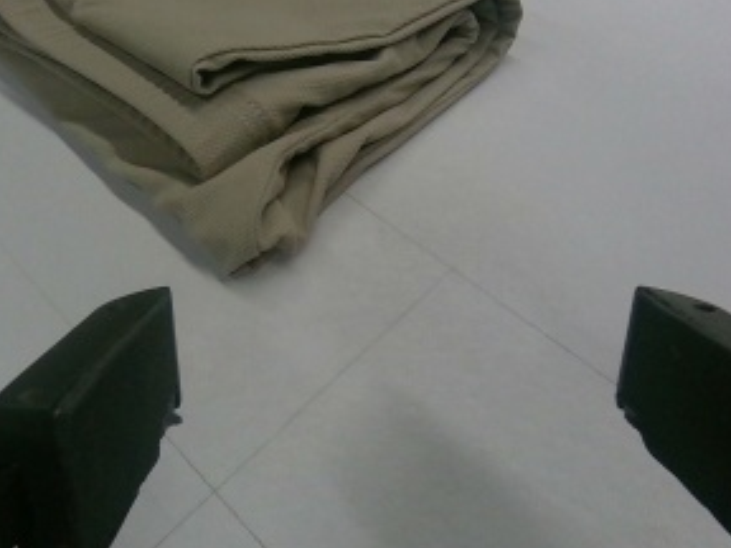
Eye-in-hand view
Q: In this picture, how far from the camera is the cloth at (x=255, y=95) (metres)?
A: It's 0.164 metres away.
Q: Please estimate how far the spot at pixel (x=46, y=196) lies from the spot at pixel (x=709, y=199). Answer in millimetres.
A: Around 227 millimetres, point to point.
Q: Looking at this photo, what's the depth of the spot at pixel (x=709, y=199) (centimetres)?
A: It's roughly 19.3 centimetres from the lens.
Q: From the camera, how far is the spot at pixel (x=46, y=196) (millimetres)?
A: Somewhere near 185 millimetres.
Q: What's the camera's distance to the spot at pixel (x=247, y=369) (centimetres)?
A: It's about 15.2 centimetres away.
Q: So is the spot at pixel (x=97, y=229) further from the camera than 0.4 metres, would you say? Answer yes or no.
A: no
